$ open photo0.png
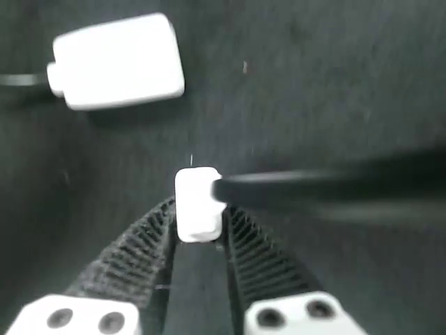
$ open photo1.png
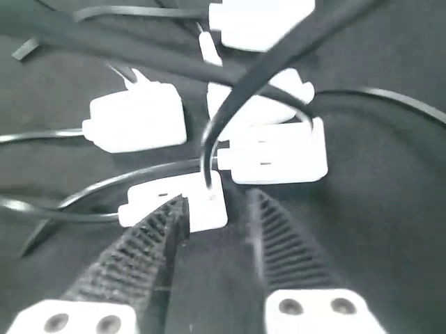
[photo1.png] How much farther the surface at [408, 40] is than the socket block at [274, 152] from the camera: 1.2 inches.
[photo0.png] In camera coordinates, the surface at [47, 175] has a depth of 6.0 inches.
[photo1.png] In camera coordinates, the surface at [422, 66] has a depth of 7.2 inches.
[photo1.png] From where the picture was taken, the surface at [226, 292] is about 6.6 inches away.
